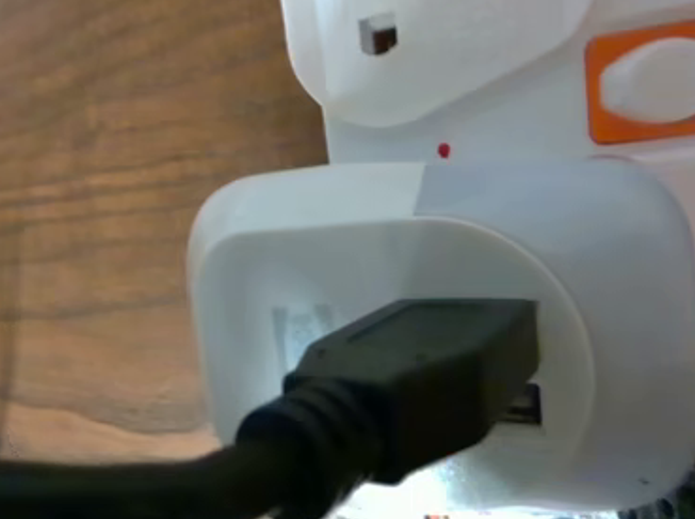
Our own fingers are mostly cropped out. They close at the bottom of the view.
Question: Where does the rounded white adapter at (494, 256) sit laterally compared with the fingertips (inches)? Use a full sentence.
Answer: Lining my fingers up with the rounded white adapter at (494, 256) takes a sideways move of 0.9 inches to the right.

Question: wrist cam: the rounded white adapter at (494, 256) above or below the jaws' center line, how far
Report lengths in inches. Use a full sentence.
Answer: In gripper coordinates, the vertical delta from the gripper's pointing axis to the rounded white adapter at (494, 256) is 1.8 inches up.

